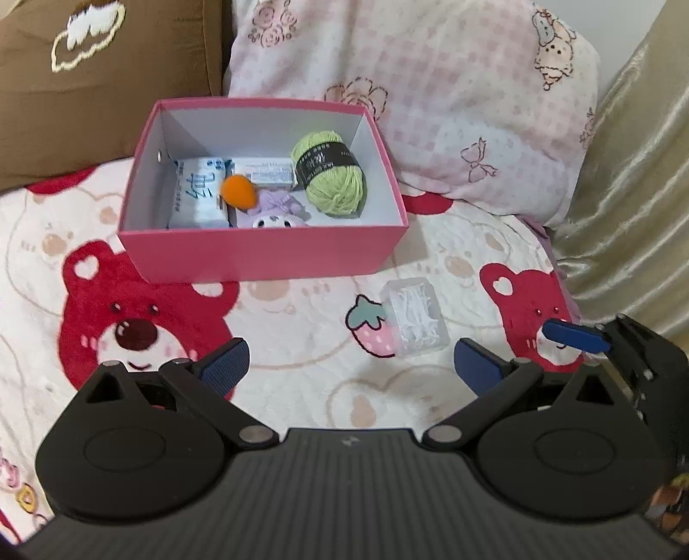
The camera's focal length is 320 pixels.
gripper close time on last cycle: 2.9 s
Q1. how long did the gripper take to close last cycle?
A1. The gripper took 2.9 s to close.

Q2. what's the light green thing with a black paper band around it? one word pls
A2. Yarn

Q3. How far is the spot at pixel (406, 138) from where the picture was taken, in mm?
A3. Close to 450 mm.

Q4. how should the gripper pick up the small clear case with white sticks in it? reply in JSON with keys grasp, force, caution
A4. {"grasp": "pinch across two opposite side edges", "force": "light", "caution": "keep it level so the contents don't spill if the lid opens"}

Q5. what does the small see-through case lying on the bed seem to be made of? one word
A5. Plastic

